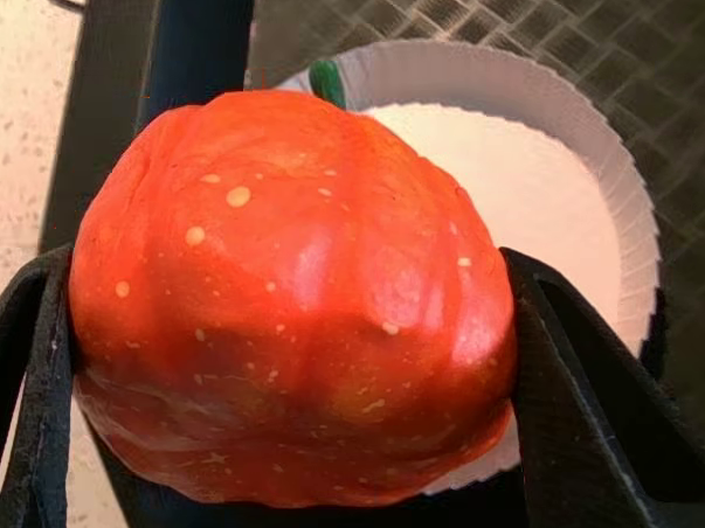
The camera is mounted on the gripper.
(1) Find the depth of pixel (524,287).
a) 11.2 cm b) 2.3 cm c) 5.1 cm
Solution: a)
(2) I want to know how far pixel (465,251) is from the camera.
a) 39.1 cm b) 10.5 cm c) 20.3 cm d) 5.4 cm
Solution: b)
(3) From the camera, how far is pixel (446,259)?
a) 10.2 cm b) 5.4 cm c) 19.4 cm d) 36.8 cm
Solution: a)
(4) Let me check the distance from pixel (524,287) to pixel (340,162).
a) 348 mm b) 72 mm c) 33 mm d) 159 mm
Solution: c)
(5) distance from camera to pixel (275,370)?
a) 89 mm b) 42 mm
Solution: a)
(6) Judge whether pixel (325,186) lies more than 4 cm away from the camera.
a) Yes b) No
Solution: a)
